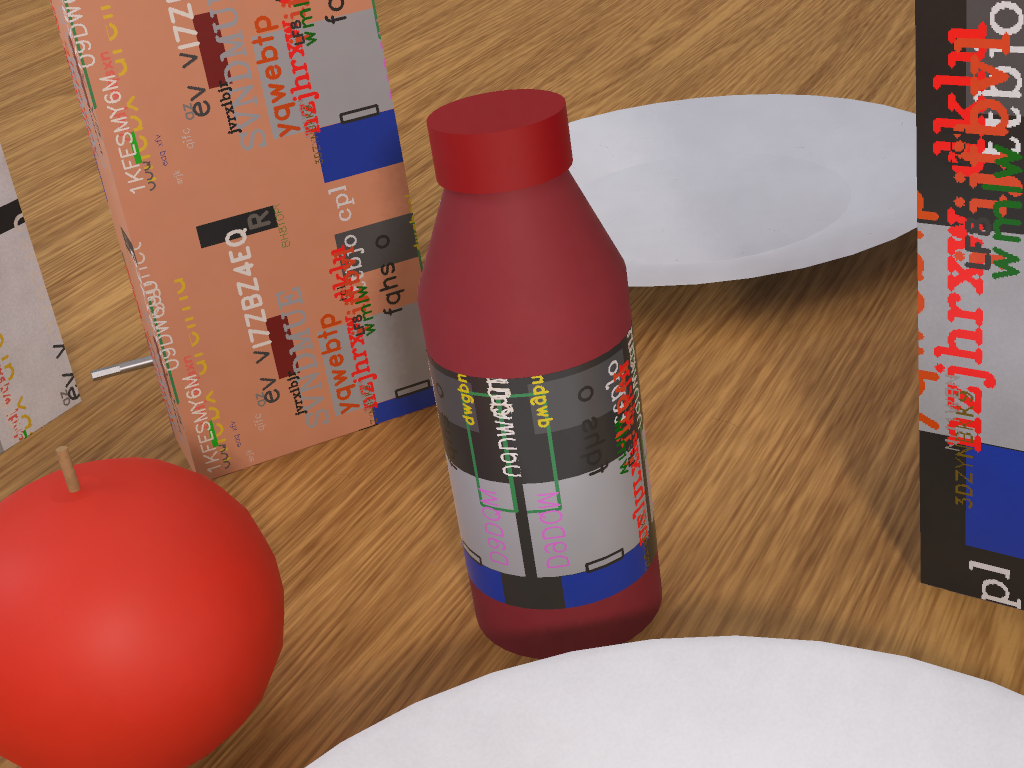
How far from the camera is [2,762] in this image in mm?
339

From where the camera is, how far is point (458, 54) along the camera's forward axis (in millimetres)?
867

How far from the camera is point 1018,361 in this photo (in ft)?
1.007

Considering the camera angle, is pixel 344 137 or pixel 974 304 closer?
pixel 974 304

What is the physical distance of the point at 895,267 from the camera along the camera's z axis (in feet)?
1.683

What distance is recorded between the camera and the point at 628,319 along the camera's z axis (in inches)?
12.65

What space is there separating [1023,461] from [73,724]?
8.27 inches

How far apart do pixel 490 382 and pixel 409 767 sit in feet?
0.270

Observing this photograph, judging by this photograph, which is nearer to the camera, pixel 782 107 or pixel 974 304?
pixel 974 304

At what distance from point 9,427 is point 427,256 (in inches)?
8.89

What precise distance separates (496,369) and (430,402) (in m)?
0.159

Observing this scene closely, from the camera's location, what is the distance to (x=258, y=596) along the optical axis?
1.019 ft

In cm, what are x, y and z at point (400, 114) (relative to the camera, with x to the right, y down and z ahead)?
(-6.0, -14.5, 77.1)

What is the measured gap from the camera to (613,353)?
316mm

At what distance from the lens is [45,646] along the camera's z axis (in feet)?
0.942

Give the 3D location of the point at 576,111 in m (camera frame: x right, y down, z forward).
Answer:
(0.033, -0.139, 0.732)

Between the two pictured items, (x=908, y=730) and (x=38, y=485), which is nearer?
(x=908, y=730)
